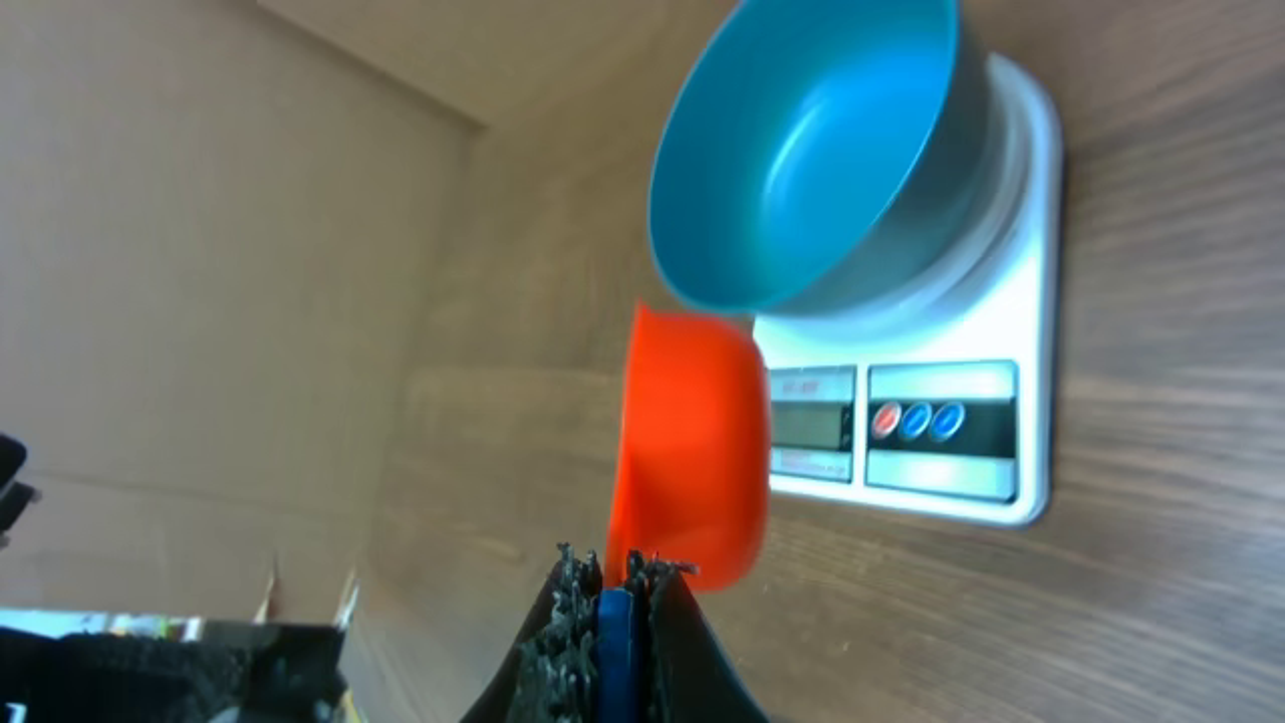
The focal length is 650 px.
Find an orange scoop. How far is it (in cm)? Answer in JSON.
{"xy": [689, 505], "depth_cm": 11.8}
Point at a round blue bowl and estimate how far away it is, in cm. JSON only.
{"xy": [818, 157], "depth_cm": 33.8}
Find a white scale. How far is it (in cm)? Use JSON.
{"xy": [912, 374], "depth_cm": 28.6}
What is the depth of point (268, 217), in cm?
84.1
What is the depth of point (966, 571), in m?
0.27
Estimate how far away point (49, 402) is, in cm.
71.2
